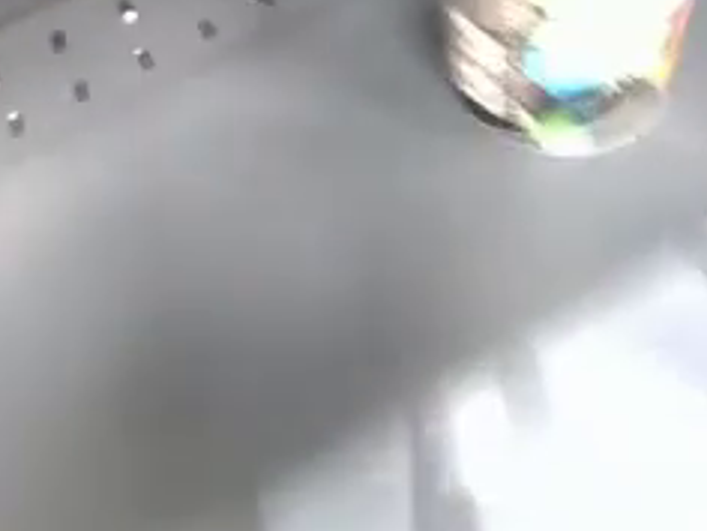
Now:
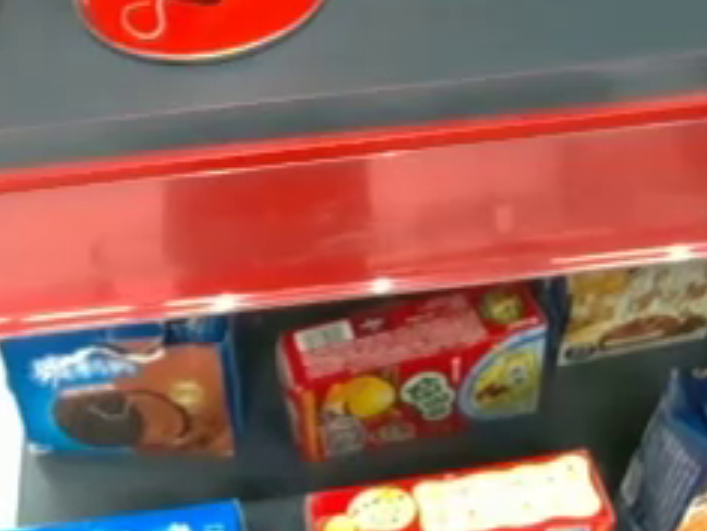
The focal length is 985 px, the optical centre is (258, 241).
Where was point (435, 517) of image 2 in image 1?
out of view
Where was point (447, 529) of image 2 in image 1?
out of view
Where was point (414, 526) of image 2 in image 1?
out of view
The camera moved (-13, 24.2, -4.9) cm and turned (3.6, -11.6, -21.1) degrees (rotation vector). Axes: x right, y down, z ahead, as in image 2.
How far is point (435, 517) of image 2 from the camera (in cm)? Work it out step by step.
Same point in image 1: out of view, so can't triangulate
Depth by eye ≈ 46.0 cm
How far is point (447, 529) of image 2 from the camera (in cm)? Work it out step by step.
Same point in image 1: out of view, so can't triangulate
Depth by eye ≈ 45.6 cm
